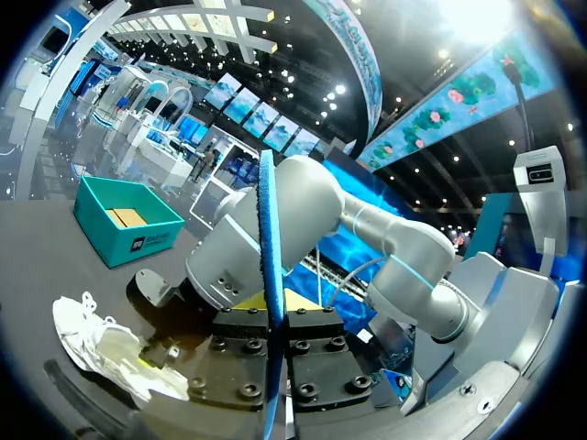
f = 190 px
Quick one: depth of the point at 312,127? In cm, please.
645.8 centimetres
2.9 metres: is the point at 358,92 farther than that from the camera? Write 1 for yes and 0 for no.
1
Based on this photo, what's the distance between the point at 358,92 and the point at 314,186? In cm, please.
489.7 centimetres
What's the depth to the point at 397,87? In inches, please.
123.1 inches
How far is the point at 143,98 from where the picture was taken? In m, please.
3.634 metres
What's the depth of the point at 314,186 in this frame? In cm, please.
18.6 centimetres
